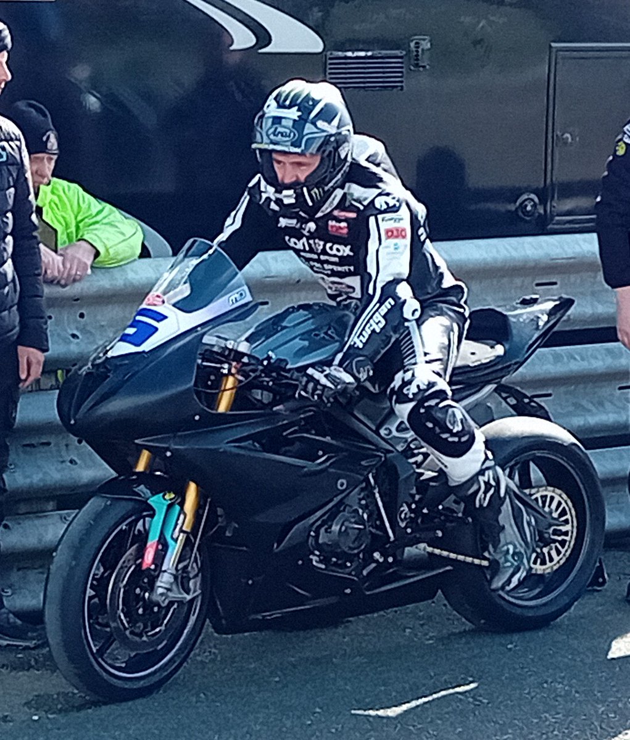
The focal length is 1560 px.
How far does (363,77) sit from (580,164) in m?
1.06

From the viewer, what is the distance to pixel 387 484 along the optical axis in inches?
196

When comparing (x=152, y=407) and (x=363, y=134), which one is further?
(x=363, y=134)

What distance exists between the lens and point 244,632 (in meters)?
4.93

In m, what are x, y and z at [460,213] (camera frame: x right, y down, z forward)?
(0.57, -0.61, 6.11)

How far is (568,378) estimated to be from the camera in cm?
618

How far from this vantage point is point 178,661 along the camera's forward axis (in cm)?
478

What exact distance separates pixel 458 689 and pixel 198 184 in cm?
202

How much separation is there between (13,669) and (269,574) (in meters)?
0.94

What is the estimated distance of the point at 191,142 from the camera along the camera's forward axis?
5.58m

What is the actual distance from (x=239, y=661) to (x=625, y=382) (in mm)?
2140

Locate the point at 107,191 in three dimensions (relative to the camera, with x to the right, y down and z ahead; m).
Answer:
(-0.73, -0.63, 5.52)

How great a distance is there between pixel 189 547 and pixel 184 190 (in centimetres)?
150

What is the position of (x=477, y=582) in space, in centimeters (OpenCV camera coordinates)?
(55, 72, 527)

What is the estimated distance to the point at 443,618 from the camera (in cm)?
556

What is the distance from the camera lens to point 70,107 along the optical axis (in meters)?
5.38

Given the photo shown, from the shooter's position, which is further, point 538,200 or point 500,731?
point 538,200

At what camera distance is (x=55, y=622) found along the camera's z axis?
14.8 feet

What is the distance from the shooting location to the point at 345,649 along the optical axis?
206 inches

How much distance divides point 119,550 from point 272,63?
1.97 metres

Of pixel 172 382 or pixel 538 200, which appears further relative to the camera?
pixel 538 200
